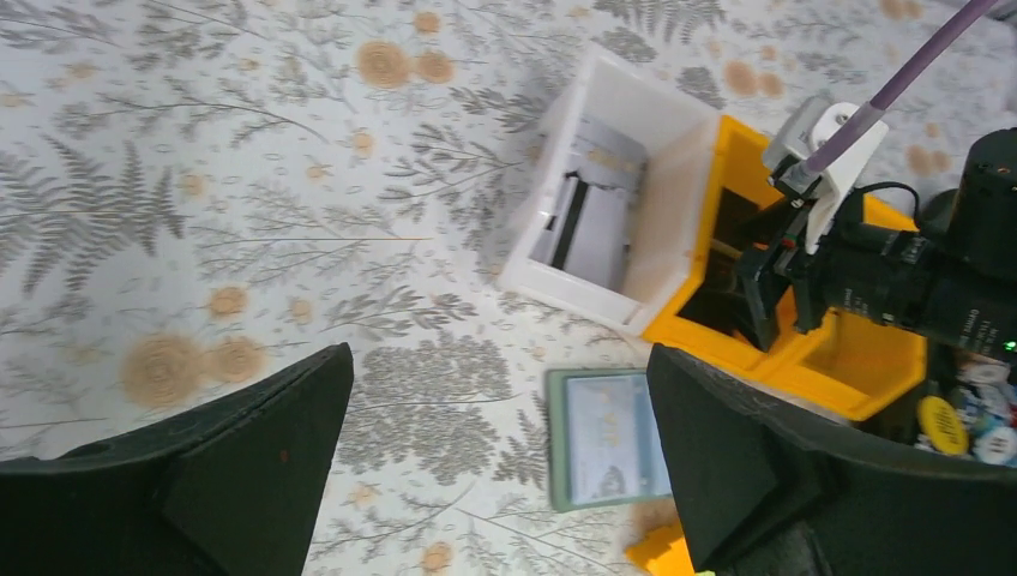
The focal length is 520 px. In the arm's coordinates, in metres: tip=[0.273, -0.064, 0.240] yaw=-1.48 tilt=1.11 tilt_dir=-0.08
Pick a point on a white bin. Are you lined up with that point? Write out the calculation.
White bin: at (619, 95)
Spot straight below the gripper: (398, 384)
Offset right in the image ≈ 0.150 m
Offset up in the image ≈ 0.221 m
Image right, in the arm's axes = (cos(yaw), sin(yaw)) = (cos(-1.48), sin(-1.48)) = (0.091, -0.996)
Image up, in the arm's axes = (-sin(yaw), cos(yaw)) = (0.996, 0.091)
Move = offset right × image right + offset up × image up = 0.150 × (0.091, -0.996) + 0.221 × (0.996, 0.091) = (0.234, -0.129) m
Goal = tip + move = (0.273, -0.064) + (0.234, -0.129) = (0.507, -0.193) m
Length of the move = √(0.234² + (-0.129)²) = 0.267 m
Lined up (within 0.02 m)? 0.267 ≥ 0.02, so no
